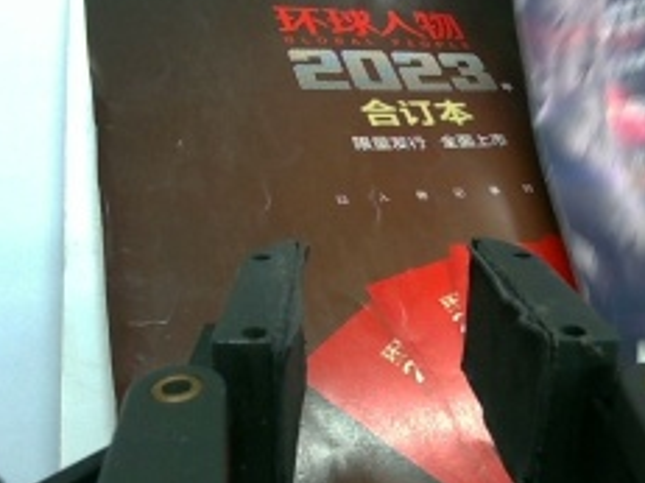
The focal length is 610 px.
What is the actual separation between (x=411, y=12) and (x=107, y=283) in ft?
0.590

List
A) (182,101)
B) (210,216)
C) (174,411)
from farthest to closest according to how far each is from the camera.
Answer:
(182,101) > (210,216) > (174,411)

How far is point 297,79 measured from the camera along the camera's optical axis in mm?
209

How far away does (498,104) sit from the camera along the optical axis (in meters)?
0.226

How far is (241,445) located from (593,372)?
4.3 centimetres

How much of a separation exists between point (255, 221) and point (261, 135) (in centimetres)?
3.5

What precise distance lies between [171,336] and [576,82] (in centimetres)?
15.4

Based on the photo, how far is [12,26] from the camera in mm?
201

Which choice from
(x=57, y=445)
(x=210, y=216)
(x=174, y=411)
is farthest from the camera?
(x=210, y=216)

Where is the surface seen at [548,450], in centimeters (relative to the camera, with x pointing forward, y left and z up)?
(7.4, -2.8, -2.6)

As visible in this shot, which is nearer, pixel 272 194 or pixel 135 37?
pixel 272 194

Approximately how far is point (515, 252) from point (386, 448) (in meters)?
0.058

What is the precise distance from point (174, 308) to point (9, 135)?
0.075m

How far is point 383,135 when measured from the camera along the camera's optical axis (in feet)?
0.656

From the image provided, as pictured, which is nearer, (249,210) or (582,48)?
(249,210)

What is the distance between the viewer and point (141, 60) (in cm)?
19.4

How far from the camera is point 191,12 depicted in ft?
0.715

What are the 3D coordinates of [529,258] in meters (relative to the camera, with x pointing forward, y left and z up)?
(0.095, -0.033, -0.003)

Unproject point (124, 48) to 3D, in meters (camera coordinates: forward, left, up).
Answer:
(0.195, 0.063, 0.062)

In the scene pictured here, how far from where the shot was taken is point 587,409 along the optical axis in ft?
0.238

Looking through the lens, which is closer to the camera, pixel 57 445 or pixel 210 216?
pixel 57 445

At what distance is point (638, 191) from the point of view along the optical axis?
174 mm

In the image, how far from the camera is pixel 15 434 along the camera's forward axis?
0.121 m
